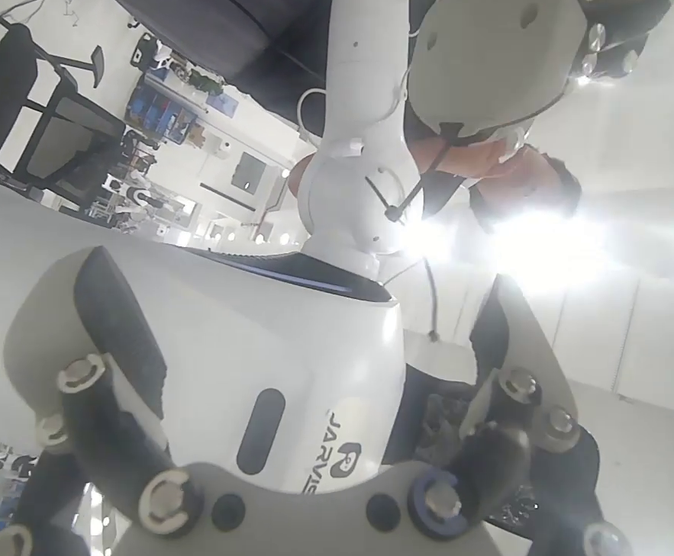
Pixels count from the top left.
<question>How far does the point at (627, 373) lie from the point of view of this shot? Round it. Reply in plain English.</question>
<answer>From where the picture was taken, the point at (627, 373) is about 505 centimeters away.</answer>
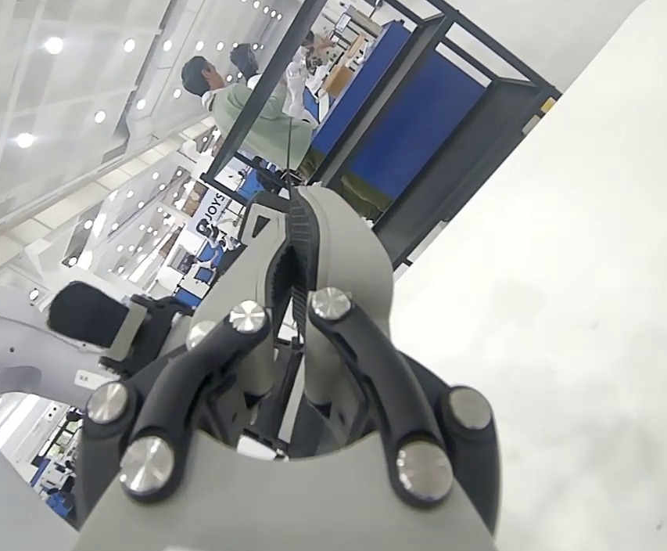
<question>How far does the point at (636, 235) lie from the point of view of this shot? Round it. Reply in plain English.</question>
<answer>From where the picture was taken, the point at (636, 235) is about 34 centimeters away.</answer>
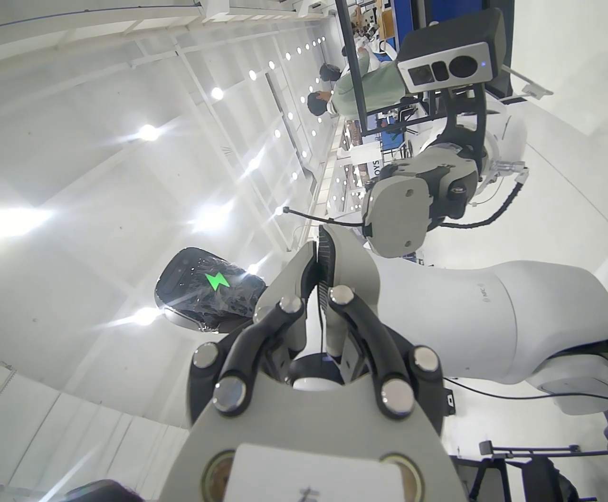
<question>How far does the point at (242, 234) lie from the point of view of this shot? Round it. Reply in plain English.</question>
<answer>From where the picture was taken, the point at (242, 234) is about 478 centimeters away.</answer>
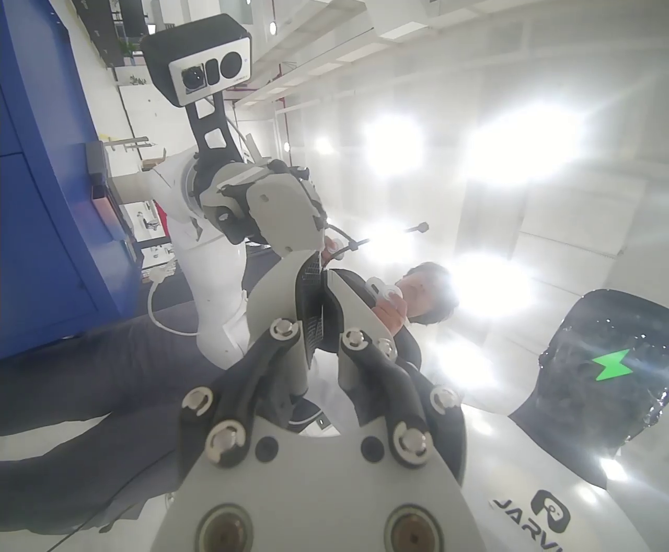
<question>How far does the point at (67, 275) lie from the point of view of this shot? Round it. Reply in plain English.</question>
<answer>From where the picture was taken, the point at (67, 275) is about 40 centimeters away.</answer>
